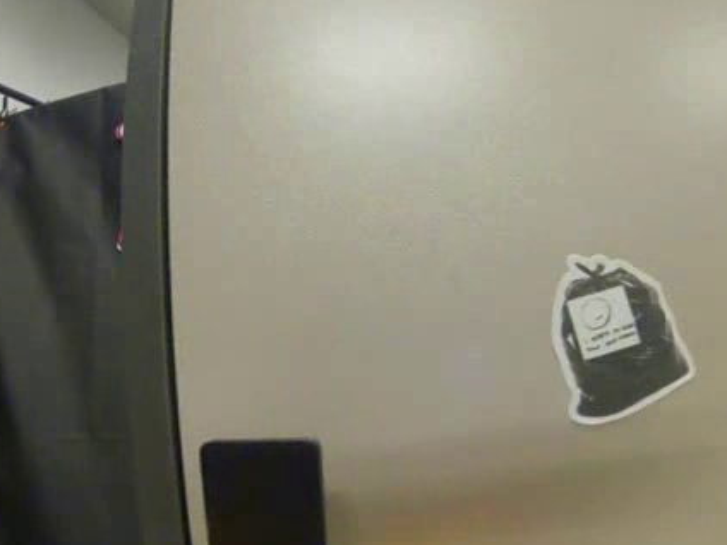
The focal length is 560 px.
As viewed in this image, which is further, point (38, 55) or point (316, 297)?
point (38, 55)

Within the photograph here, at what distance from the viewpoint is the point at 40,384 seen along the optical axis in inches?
32.74

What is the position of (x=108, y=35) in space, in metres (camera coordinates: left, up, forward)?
(1.253, 1.494, 2.498)

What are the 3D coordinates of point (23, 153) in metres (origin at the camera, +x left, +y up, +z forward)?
(0.732, 0.336, 1.062)

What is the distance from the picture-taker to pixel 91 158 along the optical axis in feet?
3.43

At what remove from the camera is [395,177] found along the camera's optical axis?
0.17m

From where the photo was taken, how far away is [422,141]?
0.546ft

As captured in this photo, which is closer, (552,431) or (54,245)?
(552,431)

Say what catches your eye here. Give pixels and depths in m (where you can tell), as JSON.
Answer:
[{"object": "black rubbish bag", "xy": [619, 340]}, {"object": "cabinet door", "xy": [482, 165], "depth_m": 0.162}]

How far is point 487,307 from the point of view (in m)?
0.15

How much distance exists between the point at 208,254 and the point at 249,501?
86 millimetres

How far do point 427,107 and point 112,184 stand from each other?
999 mm

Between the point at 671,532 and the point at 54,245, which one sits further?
the point at 54,245

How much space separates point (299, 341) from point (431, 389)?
40 millimetres

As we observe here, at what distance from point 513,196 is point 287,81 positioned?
0.277 ft

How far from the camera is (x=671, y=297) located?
0.476ft

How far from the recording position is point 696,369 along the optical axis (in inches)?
5.48

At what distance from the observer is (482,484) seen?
0.458ft
